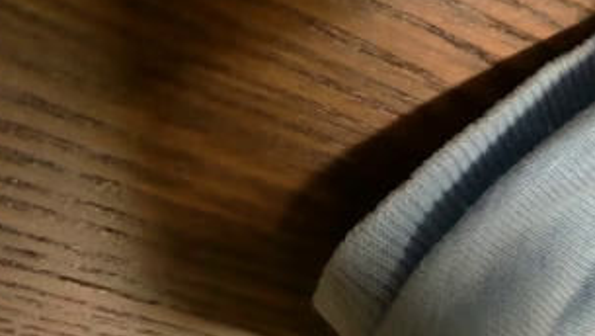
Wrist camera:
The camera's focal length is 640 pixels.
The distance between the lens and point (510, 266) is 9 cm.
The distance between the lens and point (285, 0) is 8 cm.
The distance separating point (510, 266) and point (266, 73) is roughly 5 cm.
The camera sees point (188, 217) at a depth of 9 cm.
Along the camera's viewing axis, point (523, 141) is 8 cm out.
